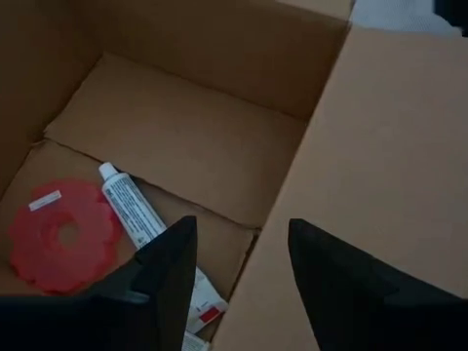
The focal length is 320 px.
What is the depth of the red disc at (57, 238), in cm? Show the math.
Real span ≈ 12.2 cm
Edges: (12, 264), (112, 207)
Apparent span = √((112 - 12)² + (264 - 207)²) = 115 px
Distance from the camera = focal length · real span / apparent span = 320 · 12.2 / 115 = 33.9 cm
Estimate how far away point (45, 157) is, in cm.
38.9
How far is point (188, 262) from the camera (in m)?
0.09
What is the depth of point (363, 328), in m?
0.06
